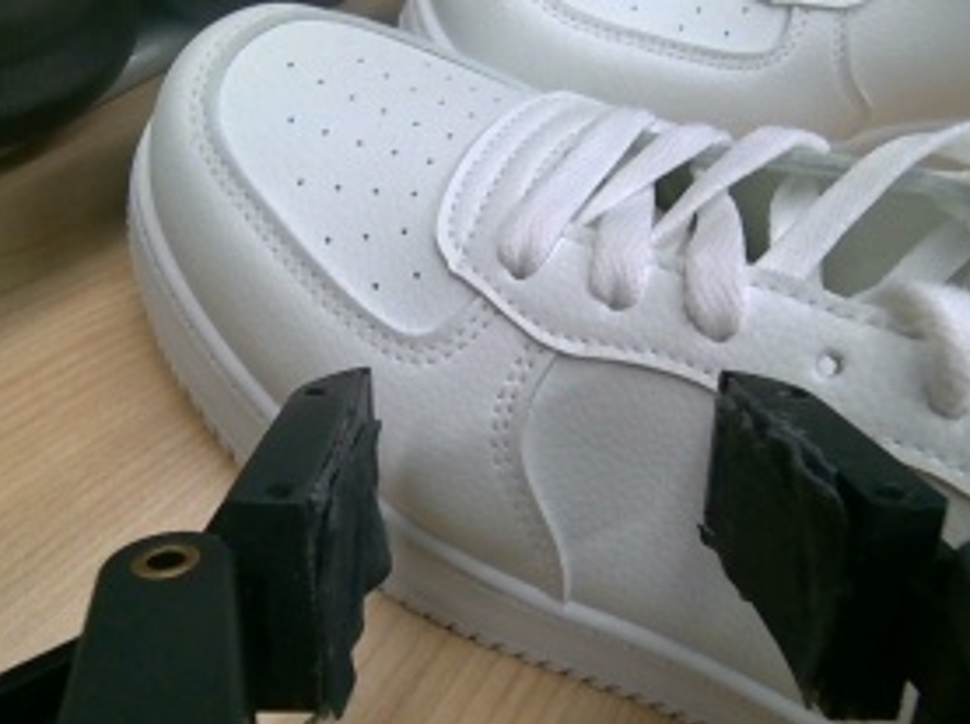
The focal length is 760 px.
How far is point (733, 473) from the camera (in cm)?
9.3
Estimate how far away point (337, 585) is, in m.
0.08
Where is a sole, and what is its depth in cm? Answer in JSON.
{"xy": [555, 634], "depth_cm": 14.6}
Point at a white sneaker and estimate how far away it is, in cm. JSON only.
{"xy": [390, 204], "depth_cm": 13.4}
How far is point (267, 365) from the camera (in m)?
0.14
